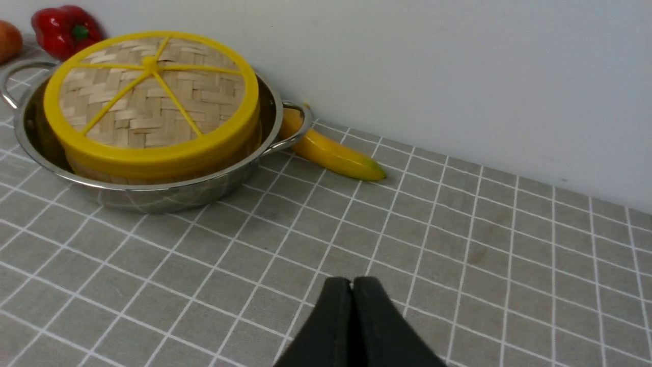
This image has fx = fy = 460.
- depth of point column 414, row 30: 54 centimeters.
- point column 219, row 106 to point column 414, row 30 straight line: 24 centimeters.
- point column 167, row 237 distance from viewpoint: 49 centimeters.
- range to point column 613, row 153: 56 centimeters.
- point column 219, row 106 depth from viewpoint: 49 centimeters.
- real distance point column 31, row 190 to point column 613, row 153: 67 centimeters.
